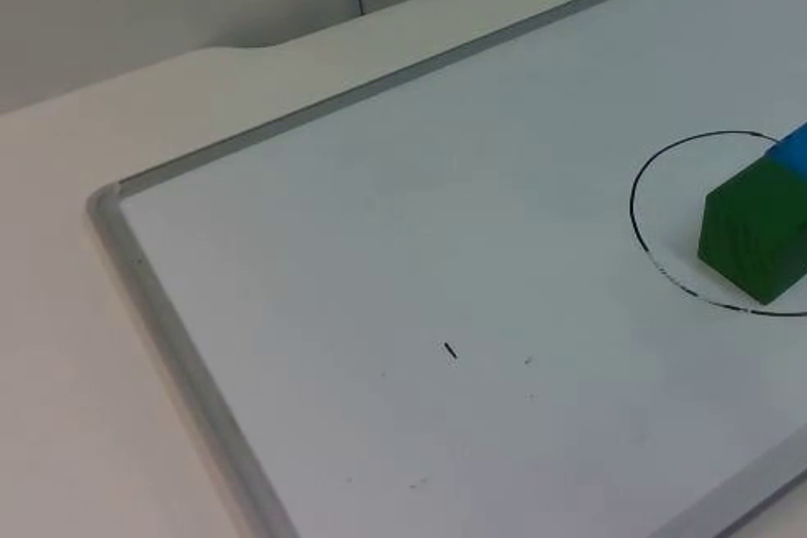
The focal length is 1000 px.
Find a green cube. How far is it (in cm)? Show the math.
Location: (766, 217)
Opposite edges: (728, 278), (800, 178)
Span in pixels = sqrt((800 - 728)**2 + (278 - 178)**2) = 123 px
Physical span ~ 6.4 cm
Depth = focal length * physical span / span in pixels = 1000 * 6.4 / 123 = 52.0 cm
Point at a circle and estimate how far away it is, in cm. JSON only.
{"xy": [756, 136], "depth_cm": 63.1}
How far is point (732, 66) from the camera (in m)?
0.693
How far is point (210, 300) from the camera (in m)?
0.543
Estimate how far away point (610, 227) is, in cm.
57.3
